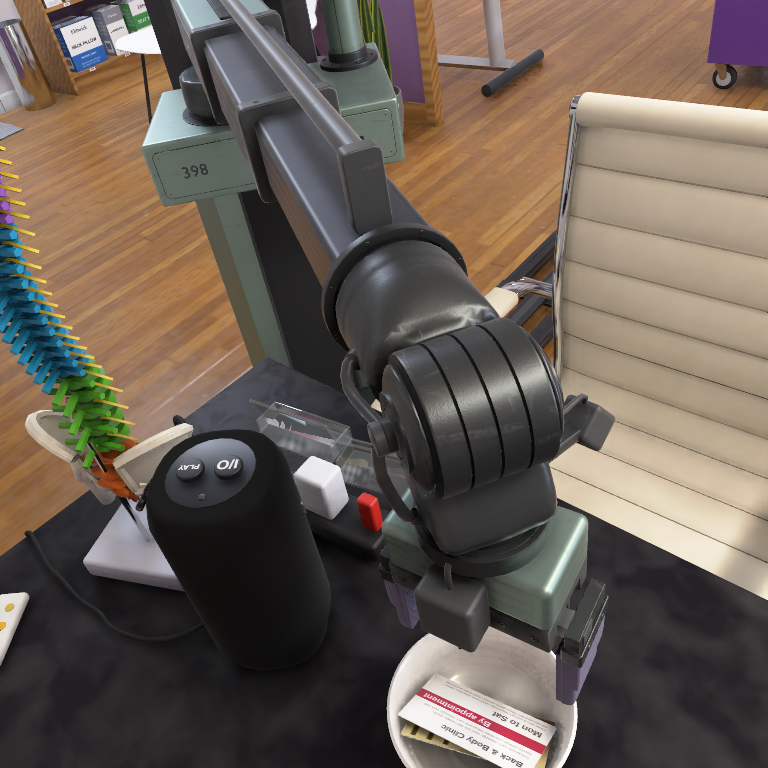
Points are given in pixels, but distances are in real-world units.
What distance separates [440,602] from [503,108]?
3.342 m

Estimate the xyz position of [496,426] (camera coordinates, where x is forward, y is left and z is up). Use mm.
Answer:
(288, -45, -17)

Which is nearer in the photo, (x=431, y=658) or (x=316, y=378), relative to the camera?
(x=431, y=658)

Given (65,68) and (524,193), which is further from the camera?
(65,68)

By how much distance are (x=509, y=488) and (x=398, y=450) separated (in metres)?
0.057

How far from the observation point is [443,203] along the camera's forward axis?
271.9 cm

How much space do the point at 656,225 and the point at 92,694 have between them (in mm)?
807

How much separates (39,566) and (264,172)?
41.5 cm

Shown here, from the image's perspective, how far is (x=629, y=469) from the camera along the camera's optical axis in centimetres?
105.3

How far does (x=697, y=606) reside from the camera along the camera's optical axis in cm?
53.8

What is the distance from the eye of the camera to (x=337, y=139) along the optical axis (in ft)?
1.267

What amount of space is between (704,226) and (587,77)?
116.94 inches

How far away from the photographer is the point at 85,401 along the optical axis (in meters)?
0.546

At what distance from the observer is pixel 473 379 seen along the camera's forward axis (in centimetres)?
28.7

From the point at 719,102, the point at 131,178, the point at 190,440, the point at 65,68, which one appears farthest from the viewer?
the point at 65,68

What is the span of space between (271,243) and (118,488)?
0.819 m

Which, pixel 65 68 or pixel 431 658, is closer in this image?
pixel 431 658

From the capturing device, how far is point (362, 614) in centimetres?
57.6

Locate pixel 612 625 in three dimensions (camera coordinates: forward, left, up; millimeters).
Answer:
(537, -171, -181)

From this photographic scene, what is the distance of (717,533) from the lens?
952 millimetres

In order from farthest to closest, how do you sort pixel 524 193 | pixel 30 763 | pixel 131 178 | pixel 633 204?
pixel 131 178 → pixel 524 193 → pixel 633 204 → pixel 30 763

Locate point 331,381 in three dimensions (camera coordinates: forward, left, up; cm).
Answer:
(154.9, 11.3, 0.5)

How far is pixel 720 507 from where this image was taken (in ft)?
3.213
